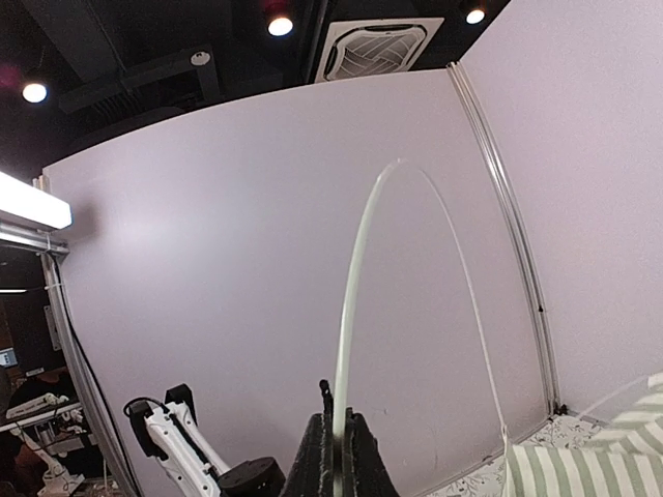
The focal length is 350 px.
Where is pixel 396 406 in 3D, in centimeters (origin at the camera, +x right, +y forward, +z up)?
(13.3, 68.7, -33.7)

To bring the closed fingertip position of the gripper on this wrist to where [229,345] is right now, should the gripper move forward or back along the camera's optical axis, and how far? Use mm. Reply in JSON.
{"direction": "forward", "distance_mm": 553}

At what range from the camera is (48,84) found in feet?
6.664

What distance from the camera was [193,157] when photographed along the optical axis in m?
0.669

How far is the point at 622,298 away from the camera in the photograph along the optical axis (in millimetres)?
523

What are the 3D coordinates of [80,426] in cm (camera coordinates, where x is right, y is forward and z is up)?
(-63.2, 64.6, -44.8)

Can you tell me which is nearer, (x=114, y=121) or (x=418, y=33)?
(x=418, y=33)

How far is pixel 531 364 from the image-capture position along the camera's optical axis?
29.74 inches

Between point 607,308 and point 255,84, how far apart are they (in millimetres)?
3156

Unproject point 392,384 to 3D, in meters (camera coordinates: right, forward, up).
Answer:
(0.122, 0.691, -0.286)

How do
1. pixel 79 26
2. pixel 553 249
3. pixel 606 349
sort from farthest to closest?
pixel 79 26, pixel 553 249, pixel 606 349

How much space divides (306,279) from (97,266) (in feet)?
1.430

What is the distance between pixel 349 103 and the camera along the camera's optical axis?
741 millimetres

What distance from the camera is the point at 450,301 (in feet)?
2.402

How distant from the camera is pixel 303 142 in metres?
0.712

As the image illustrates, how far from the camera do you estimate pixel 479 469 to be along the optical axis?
0.625 meters

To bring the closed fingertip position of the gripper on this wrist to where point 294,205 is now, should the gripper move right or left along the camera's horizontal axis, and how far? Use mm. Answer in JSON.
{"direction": "left", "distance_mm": 78}

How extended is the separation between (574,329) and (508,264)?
228 mm

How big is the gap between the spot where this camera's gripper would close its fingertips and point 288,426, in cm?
63.9

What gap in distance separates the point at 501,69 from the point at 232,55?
9.170ft

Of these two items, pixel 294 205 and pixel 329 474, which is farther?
pixel 294 205

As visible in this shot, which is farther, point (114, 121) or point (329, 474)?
point (114, 121)

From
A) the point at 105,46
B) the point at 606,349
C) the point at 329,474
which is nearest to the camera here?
the point at 329,474

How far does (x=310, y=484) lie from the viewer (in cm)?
6.1

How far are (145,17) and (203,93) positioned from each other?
933mm

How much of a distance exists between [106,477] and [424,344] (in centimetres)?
100.7

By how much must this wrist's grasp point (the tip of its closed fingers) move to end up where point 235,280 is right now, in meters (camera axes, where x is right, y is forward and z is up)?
(-0.189, 0.568, -0.012)
